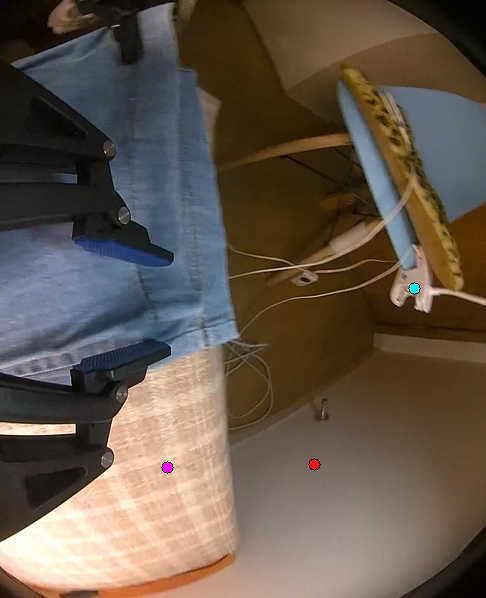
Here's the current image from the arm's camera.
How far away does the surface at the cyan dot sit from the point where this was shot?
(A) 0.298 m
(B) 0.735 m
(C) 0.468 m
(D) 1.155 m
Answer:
A
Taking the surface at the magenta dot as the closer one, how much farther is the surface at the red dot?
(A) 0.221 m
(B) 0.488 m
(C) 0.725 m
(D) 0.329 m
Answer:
D
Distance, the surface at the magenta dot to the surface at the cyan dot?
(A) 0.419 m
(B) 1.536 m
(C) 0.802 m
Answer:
A
